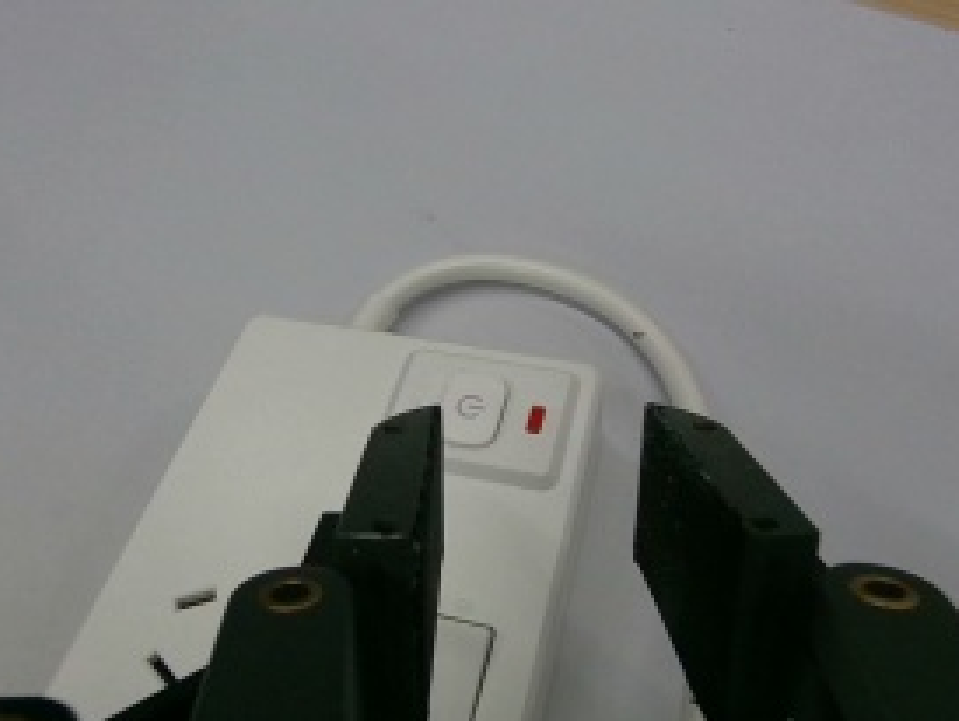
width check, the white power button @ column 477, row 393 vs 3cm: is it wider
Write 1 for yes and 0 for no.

0

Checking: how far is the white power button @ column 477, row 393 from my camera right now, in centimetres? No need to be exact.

16

